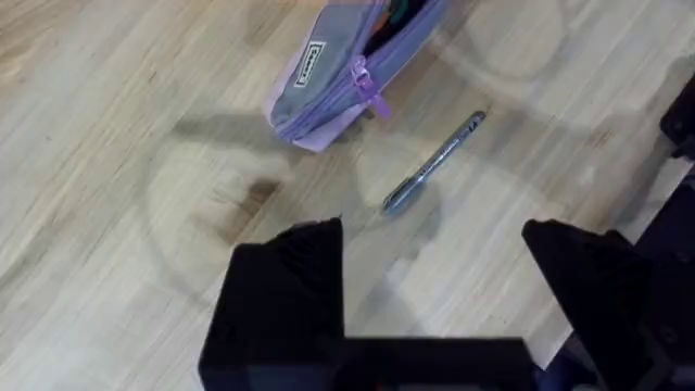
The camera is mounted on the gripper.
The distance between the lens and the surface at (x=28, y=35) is 13.1 in.
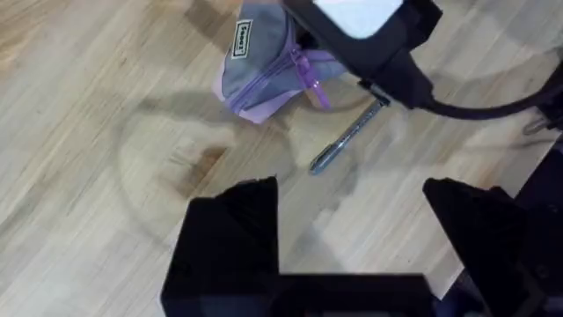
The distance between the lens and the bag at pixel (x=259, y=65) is 11.6 in.
